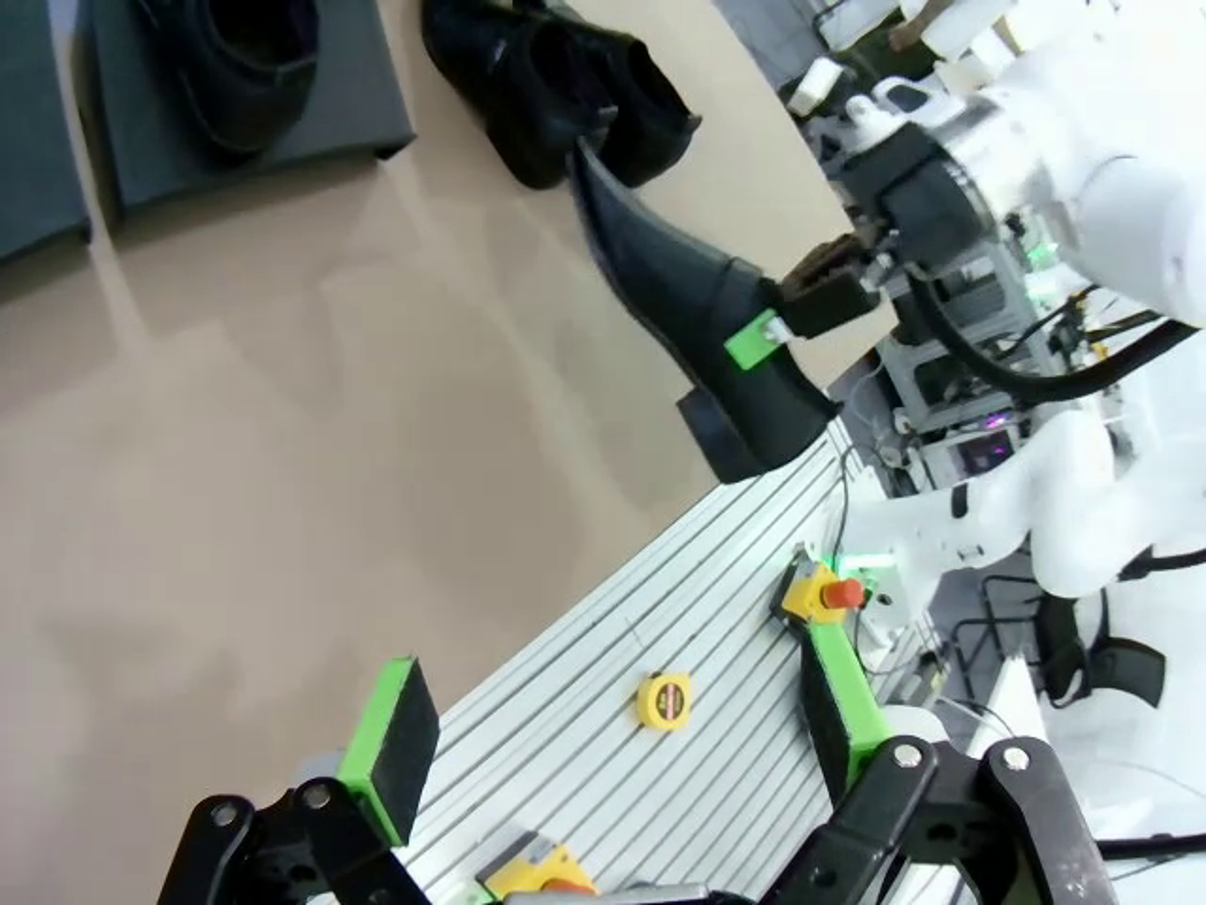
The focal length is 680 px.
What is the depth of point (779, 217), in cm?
81.6
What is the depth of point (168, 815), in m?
0.301
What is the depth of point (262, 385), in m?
0.400
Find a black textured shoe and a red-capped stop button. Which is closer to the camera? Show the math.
Black textured shoe: at (692, 293), depth ≈ 43.3 cm
Red-capped stop button: at (839, 594), depth ≈ 79.0 cm
Comparison: 43.3 < 79.0
Answer: black textured shoe
